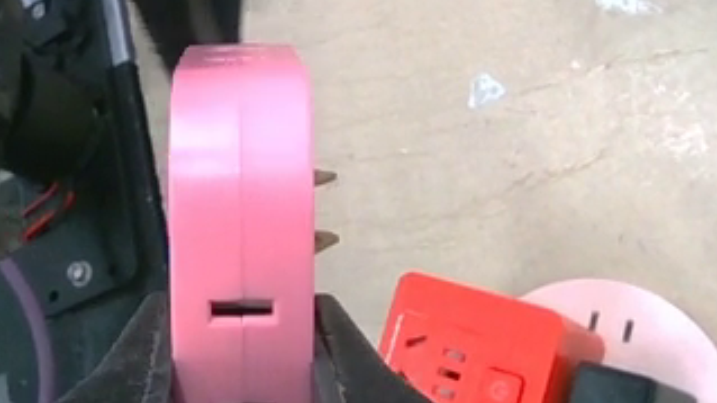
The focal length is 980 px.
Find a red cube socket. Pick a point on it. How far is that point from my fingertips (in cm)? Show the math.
Where the fingertips would meet: at (248, 288), depth ≈ 14.8 cm
Red cube socket: at (484, 350), depth ≈ 31.9 cm
Ahead = object depth - fingertip depth = 31.9 - 14.8 = 17.1 cm
Right of the fingertips ≈ 7.5 cm
Down from the fingertips ≈ 5.1 cm
Straight-line distance = √(ahead² + right² + down²) = √(17.1² + 7.5² + 5.1²) = 19.4 cm
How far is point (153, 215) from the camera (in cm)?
51.7
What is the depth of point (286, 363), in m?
0.103
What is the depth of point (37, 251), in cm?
54.2
